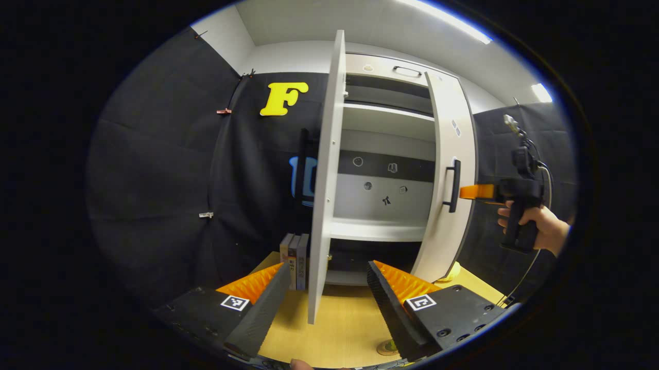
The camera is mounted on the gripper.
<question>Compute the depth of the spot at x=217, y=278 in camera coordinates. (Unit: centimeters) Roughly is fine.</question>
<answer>I'd say 79 cm.</answer>
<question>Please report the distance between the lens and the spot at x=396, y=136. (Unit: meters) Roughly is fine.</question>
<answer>Roughly 0.72 m.</answer>
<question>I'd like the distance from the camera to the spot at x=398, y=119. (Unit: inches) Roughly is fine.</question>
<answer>It's roughly 21 in from the lens.</answer>
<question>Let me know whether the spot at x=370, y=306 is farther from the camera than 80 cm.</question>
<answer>no</answer>
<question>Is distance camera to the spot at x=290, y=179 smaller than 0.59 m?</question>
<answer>no</answer>
